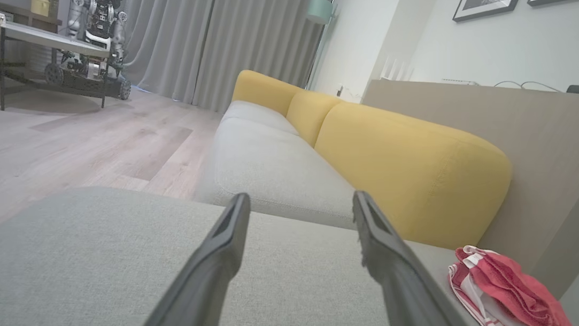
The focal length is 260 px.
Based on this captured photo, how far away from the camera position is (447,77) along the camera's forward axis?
1.594m

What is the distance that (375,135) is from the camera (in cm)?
110.9

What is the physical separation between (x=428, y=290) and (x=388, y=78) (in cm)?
209.7

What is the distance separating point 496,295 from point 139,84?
4089mm

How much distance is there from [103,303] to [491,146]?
0.988 meters

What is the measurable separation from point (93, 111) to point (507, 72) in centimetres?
269.0

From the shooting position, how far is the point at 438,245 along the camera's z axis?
0.794 metres

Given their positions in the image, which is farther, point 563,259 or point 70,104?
point 70,104

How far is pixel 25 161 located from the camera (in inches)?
42.98

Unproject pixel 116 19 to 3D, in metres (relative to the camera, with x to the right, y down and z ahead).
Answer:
(-1.581, -1.320, 2.454)

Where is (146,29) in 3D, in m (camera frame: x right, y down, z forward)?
(-1.779, -1.661, 3.355)

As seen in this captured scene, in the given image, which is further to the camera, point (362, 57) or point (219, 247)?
point (362, 57)

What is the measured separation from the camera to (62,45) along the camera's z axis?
1582mm

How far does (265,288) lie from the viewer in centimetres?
32.6

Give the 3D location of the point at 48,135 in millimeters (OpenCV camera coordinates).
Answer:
(-1281, -146, 1395)

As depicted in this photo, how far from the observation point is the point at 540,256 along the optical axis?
679mm

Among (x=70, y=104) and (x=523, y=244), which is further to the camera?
(x=70, y=104)

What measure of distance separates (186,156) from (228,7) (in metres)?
2.578

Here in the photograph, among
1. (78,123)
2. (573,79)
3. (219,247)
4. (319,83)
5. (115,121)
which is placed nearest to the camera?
(219,247)

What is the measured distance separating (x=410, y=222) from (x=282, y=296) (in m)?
0.613

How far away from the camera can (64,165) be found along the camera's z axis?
3.836 feet

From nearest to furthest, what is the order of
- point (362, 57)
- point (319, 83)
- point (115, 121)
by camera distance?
point (115, 121) < point (362, 57) < point (319, 83)

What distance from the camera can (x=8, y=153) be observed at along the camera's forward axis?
1.114 metres
